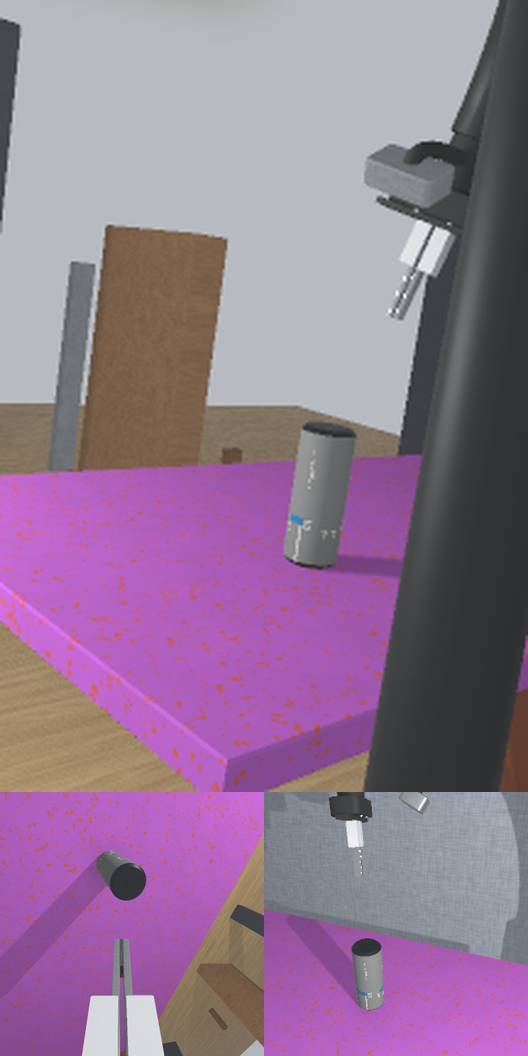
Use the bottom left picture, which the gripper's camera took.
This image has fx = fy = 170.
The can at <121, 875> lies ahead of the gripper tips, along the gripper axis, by 117 mm.
